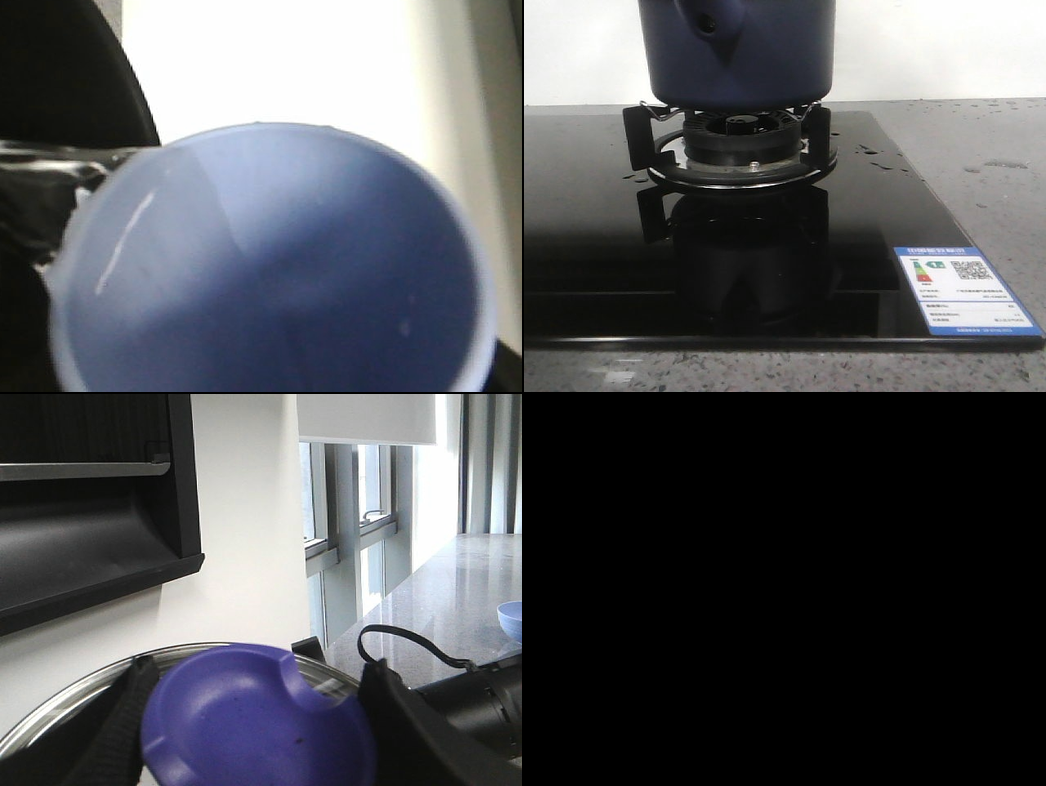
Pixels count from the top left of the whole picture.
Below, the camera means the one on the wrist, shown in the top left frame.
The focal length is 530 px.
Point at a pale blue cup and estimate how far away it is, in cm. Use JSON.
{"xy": [271, 308], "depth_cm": 15.3}
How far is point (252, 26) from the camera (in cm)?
43.0
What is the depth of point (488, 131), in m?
0.359
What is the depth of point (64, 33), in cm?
18.3
